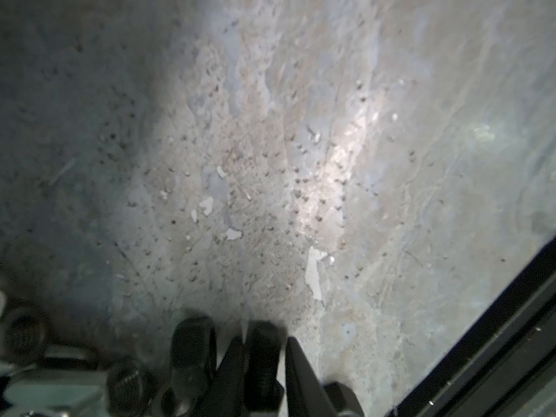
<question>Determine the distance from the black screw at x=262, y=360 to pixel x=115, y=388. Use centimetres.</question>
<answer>5.1 centimetres</answer>
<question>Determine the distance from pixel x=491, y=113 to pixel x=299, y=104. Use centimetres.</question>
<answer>6.7 centimetres</answer>
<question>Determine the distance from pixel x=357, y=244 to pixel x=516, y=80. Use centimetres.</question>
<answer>7.1 centimetres</answer>
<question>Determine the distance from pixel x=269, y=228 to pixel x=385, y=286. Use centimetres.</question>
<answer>5.6 centimetres</answer>
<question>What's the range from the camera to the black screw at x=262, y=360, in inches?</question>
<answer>3.4 inches</answer>
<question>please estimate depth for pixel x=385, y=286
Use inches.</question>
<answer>3.9 inches</answer>
